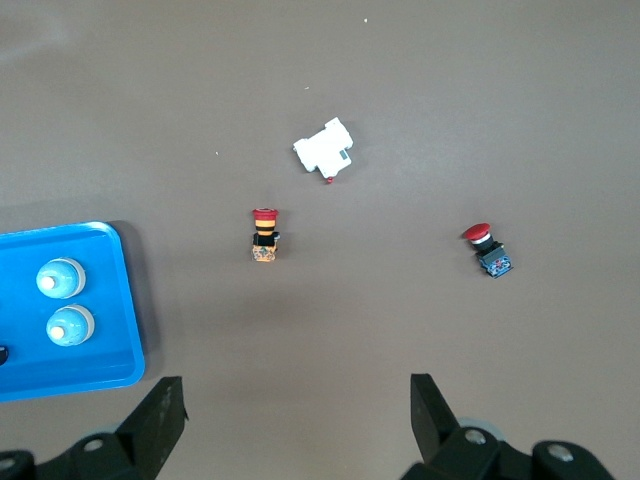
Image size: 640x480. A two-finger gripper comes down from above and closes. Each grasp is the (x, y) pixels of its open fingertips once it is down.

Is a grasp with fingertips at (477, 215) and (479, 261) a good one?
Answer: No

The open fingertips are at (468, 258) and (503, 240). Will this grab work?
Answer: Yes

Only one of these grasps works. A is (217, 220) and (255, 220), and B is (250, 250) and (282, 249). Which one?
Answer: B

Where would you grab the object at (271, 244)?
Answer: [[248, 234], [286, 234]]

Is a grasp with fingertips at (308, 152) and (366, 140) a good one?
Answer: No

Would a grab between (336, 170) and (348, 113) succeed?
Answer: No

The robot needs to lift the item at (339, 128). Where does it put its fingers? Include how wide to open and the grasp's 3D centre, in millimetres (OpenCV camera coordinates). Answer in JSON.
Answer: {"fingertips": [[295, 158], [355, 150]], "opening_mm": 90, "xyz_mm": [4, -130, 576]}

